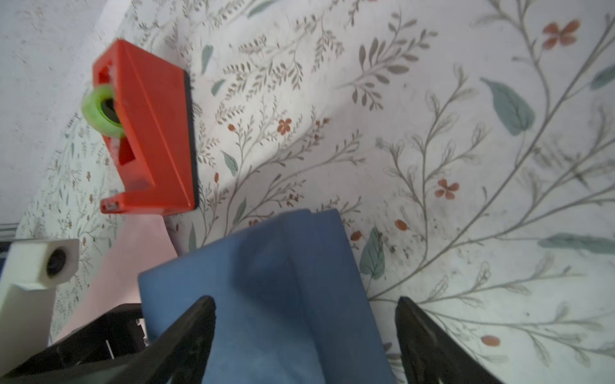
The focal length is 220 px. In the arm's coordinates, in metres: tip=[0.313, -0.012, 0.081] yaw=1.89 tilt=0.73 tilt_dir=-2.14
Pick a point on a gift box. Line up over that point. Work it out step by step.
Gift box: at (266, 282)
Where the gripper would land: (351, 267)
Gap right in the image ~ -0.013 m
Gap up in the image ~ 0.012 m (measured parallel to the ground, though from here the point appears below the landing spot)
Image right, in the arm's axes = (cos(yaw), sin(yaw)) = (cos(1.89), sin(1.89)) = (-0.314, 0.949)
Image up, in the arm's axes = (-sin(yaw), cos(yaw)) = (-0.949, -0.314)
Move = gap right * image right + gap up * image up = -0.013 * (-0.314, 0.949) + 0.012 * (-0.949, -0.314) = (-0.007, -0.016) m
Goal = tip + move = (0.313, -0.012) + (-0.007, -0.016) = (0.306, -0.028) m
Distance to move = sqrt((-0.007)**2 + (-0.016)**2) = 0.017 m
Lined up before moving (within 0.02 m)? 0.017 < 0.02, so yes
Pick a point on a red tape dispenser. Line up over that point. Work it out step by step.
Red tape dispenser: at (146, 132)
Where the gripper would land: (351, 267)
Gap right in the image ~ -0.176 m
Gap up in the image ~ 0.105 m
Image right, in the arm's axes = (cos(yaw), sin(yaw)) = (cos(1.89), sin(1.89)) = (-0.314, 0.949)
Image up, in the arm's axes = (-sin(yaw), cos(yaw)) = (-0.949, -0.314)
Move = gap right * image right + gap up * image up = -0.176 * (-0.314, 0.949) + 0.105 * (-0.949, -0.314) = (-0.044, -0.200) m
Goal = tip + move = (0.313, -0.012) + (-0.044, -0.200) = (0.269, -0.212) m
Distance to move = sqrt((-0.044)**2 + (-0.200)**2) = 0.205 m
Lined up before moving (within 0.02 m)? 0.205 >= 0.02, so no
